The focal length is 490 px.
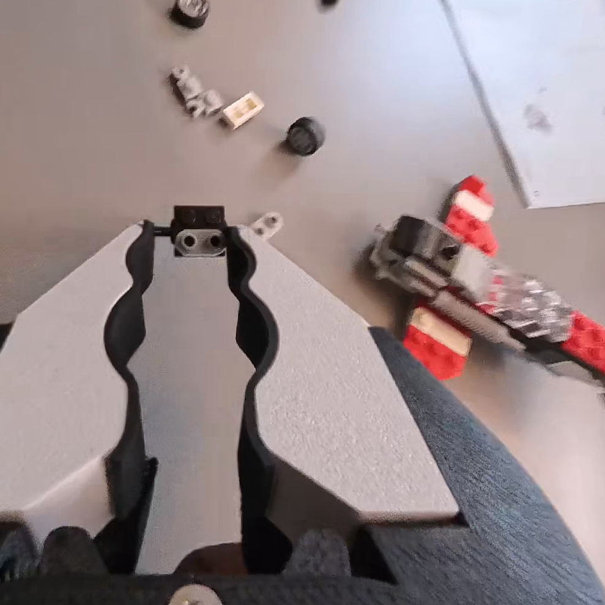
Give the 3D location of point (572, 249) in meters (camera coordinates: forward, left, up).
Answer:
(0.269, -0.122, 0.026)

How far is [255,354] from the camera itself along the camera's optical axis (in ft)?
0.356

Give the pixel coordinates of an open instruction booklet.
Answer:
[562, 85]

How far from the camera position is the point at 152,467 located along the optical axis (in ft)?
0.480

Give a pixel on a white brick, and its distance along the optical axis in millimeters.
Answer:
(243,109), 193 millimeters

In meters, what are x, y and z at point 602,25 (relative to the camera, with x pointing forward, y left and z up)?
(0.343, -0.175, 0.171)

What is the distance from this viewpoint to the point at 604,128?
31.1 cm

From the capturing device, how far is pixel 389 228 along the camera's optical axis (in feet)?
0.649

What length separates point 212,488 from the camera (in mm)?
154

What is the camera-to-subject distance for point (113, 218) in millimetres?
160

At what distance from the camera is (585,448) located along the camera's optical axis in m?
0.235

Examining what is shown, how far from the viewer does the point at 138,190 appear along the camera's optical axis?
0.167 m

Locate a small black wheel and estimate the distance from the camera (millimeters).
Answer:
(304,134), 196 millimeters
